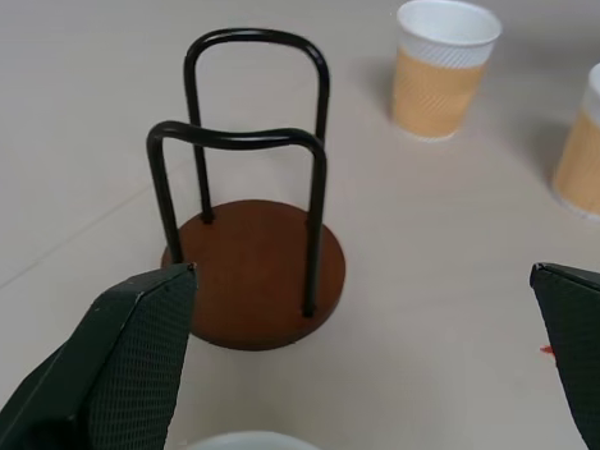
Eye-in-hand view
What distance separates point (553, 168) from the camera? Roughly 36.7 centimetres from the viewpoint.
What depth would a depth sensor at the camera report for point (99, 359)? Its depth is about 6.4 centimetres.
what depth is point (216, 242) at The depth is 29.7 centimetres.
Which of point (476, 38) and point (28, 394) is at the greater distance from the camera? Point (476, 38) is further.
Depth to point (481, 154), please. Roughly 37.9 centimetres from the viewpoint.
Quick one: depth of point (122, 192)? Point (122, 192) sits about 33.7 centimetres away.
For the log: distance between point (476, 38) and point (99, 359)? Around 35.8 centimetres, point to point.
